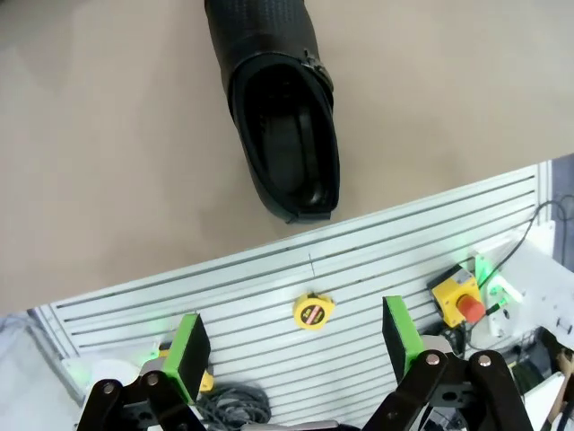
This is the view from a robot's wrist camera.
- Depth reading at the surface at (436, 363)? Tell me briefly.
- 92 mm from the camera.
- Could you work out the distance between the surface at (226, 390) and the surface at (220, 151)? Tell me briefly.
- Roughly 471 mm in a straight line.
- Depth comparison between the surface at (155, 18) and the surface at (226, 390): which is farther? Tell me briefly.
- the surface at (226, 390)
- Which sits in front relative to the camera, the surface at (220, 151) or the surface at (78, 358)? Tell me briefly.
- The surface at (220, 151) is nearer the lens.
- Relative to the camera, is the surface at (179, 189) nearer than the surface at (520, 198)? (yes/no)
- yes
